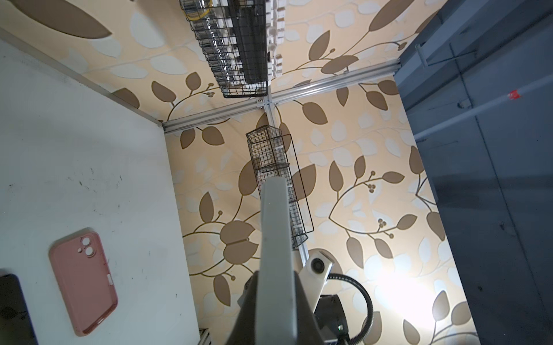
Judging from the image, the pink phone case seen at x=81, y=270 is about 15.4 centimeters long.
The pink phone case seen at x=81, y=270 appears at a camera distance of 33.9 centimeters.
